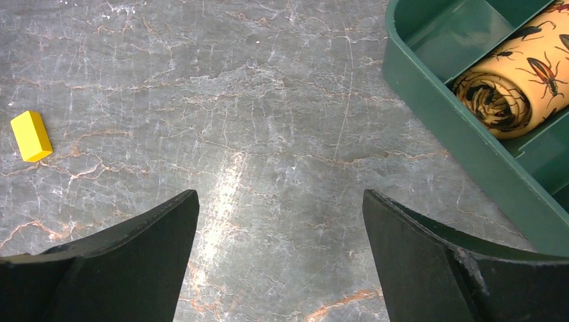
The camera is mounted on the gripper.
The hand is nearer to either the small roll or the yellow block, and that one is the small roll.
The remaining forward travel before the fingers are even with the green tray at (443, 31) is 0.17m.
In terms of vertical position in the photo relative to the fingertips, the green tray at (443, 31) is further up.
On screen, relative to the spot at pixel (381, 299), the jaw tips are higher.
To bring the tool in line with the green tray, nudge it right.
